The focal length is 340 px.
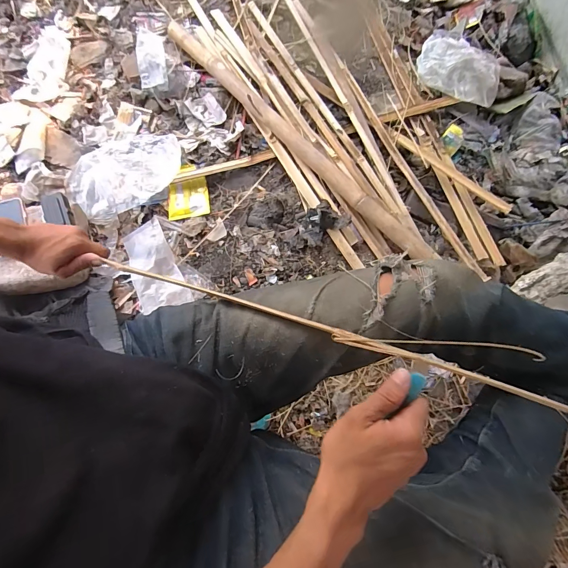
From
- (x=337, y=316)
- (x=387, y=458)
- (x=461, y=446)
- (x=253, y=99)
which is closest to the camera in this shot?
(x=387, y=458)

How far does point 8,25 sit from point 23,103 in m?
0.260

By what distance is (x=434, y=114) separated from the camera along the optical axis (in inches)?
36.30

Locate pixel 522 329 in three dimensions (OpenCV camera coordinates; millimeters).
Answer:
(337, 64, 473)

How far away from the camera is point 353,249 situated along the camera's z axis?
788mm

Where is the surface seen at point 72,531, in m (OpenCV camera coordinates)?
(-0.174, 0.204, 0.276)

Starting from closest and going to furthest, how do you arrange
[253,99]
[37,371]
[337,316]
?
[37,371], [337,316], [253,99]

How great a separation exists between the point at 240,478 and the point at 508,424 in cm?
39.0

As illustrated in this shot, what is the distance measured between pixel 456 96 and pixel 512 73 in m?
0.167

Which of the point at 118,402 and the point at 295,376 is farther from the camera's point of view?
the point at 295,376

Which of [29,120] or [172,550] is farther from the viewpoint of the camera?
[29,120]

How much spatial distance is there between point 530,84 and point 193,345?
115.2 centimetres

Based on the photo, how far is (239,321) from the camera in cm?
43.9

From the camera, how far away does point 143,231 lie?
77.8cm

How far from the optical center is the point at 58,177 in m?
0.811

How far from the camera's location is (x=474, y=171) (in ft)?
2.898

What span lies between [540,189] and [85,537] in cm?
107.7

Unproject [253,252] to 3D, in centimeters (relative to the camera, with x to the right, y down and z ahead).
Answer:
(-7.4, -7.6, 81.1)

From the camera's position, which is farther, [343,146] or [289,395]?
[343,146]

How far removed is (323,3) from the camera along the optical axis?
3.177 feet

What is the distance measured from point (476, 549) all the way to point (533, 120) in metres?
0.987

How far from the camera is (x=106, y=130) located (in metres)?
0.880

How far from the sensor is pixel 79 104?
88.9cm
